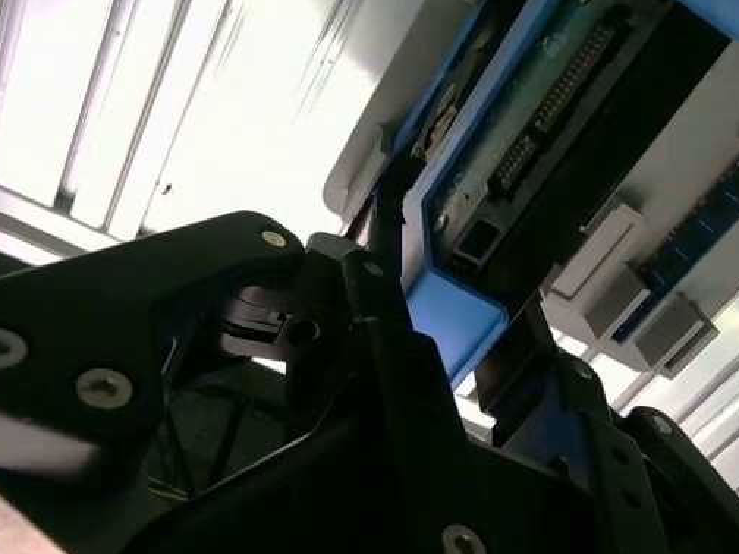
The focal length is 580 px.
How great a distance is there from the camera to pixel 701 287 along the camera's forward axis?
0.948ft

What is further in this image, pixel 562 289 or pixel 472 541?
pixel 562 289

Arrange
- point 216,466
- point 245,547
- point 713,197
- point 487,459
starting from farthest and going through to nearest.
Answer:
1. point 216,466
2. point 713,197
3. point 487,459
4. point 245,547

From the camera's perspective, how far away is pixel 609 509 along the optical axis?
7.7 cm

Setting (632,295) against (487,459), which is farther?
(632,295)

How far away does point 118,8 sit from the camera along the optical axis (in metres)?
0.246

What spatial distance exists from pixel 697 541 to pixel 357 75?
8.56 inches

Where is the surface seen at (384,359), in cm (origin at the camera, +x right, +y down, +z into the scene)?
(0.2, 1.2, 8.7)

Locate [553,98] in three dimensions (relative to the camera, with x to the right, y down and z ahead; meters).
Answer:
(0.034, -0.033, 0.108)

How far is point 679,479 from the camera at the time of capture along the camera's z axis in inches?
3.95

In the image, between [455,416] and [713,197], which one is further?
[713,197]

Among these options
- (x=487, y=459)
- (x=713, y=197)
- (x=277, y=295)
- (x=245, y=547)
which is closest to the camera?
(x=245, y=547)

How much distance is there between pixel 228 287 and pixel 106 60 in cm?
20.7

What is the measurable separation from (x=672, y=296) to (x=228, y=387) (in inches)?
45.76

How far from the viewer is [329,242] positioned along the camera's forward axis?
0.130 meters

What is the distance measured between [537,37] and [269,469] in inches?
4.18

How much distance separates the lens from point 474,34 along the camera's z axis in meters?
0.207

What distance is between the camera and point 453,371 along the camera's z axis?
12.7 centimetres

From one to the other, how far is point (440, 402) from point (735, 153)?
0.799ft

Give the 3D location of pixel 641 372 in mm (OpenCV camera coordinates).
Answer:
(157, 55, 325)

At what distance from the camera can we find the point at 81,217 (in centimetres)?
29.1

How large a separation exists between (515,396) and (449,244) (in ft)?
0.119

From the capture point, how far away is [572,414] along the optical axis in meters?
0.101
